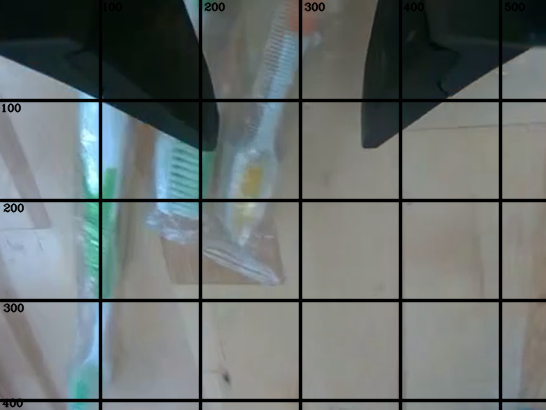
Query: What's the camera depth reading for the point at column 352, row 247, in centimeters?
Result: Around 14.3 cm
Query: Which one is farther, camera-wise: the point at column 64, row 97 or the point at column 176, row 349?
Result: The point at column 176, row 349
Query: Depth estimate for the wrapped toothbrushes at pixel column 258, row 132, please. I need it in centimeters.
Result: Around 13.4 cm
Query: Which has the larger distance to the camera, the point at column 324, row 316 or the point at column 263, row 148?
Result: The point at column 324, row 316
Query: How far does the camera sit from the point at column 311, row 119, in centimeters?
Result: Around 12.8 cm
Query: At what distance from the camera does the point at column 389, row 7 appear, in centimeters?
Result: Around 7.5 cm
